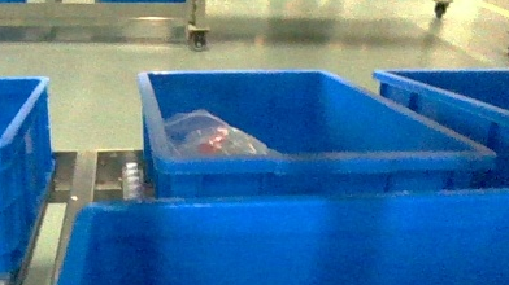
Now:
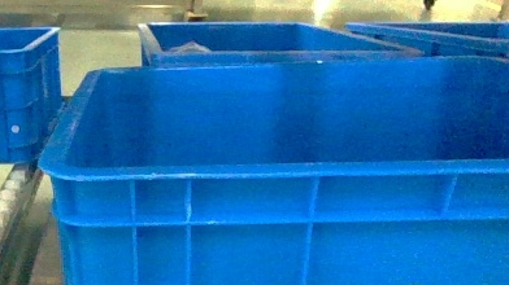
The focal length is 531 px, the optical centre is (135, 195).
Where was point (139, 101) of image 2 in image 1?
[144, 244]
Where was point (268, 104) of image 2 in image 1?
[308, 245]
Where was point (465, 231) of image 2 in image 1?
out of view
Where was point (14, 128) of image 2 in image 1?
out of view
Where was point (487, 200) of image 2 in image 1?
out of view
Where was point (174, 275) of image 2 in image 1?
out of view
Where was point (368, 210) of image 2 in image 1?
out of view
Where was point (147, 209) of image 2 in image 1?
out of view
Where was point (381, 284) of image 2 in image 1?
out of view
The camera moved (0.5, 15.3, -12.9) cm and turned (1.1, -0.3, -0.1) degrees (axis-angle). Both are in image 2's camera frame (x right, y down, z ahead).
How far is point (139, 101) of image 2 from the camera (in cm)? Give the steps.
Match in image 1: (144, 244)
Lens distortion: small
With the camera's turn undone = (144, 244) rotated by (-1.1, 0.3, 0.1) degrees = (147, 254)
Parallax in y = 254 - 101 = 153 px
Pixels from centre = 254 - 195 = 59 px
Depth = (focal length * move down - pixels from centre * move ahead) / parallax = (531 * 15.3 - 59 * (-12.9)) / 153 = (8124.3 - (-761.1)) / 153 = 8885.4 / 153 = 58.1 cm
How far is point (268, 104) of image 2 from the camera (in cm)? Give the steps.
Match in image 1: (308, 245)
Lens distortion: small
With the camera's turn undone = (308, 245) rotated by (-1.1, 0.3, 0.1) degrees = (311, 256)
Parallax in y = 256 - 104 = 152 px
Pixels from centre = 256 - 195 = 61 px
Depth = (focal length * move down - pixels from centre * move ahead) / parallax = (531 * 15.3 - 61 * (-12.9)) / 152 = (8124.3 - (-786.9)) / 152 = 8911.2 / 152 = 58.6 cm
